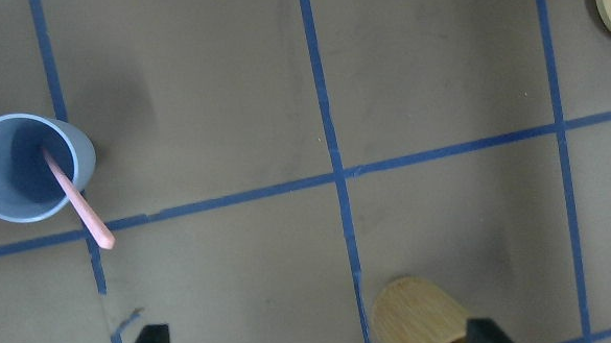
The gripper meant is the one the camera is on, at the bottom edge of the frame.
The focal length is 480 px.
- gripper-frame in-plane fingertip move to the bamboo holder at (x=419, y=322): 4.1 in right, 4.1 in down.
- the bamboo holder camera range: 15.9 in.
